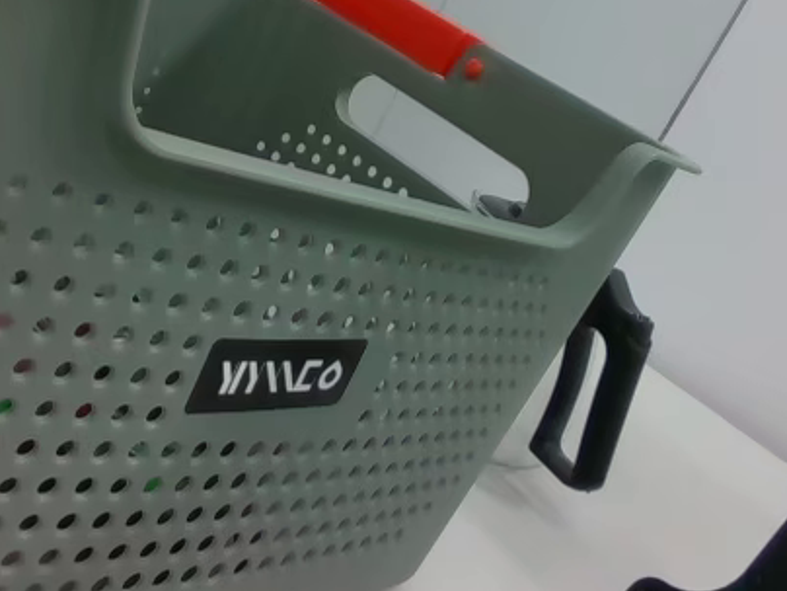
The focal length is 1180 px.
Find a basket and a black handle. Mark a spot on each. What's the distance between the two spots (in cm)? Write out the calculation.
Basket: at (90, 375), depth ≈ 26.6 cm
Black handle: at (614, 316), depth ≈ 57.4 cm
Difference in the image plane ≈ 18.9 cm
Depth difference = 57.4 - 26.6 = 30.8 cm
Straight-line distance = sqrt(difference in the image plane^2 + depth difference^2) = sqrt(18.9^2 + 30.8^2) = 36.1 cm
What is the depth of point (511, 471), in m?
0.620
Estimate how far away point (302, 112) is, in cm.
55.2
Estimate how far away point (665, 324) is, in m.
0.996
